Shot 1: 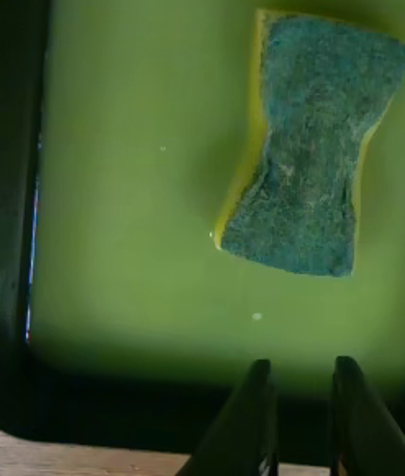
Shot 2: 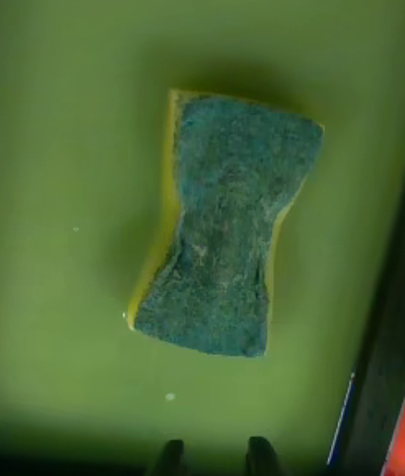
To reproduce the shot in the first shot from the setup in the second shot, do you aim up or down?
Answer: down
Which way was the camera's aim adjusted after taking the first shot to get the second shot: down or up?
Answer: up
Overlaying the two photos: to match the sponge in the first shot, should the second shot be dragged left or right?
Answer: right
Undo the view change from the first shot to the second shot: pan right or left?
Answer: left
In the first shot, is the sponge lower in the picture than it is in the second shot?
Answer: no
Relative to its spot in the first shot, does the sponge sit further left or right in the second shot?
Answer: left
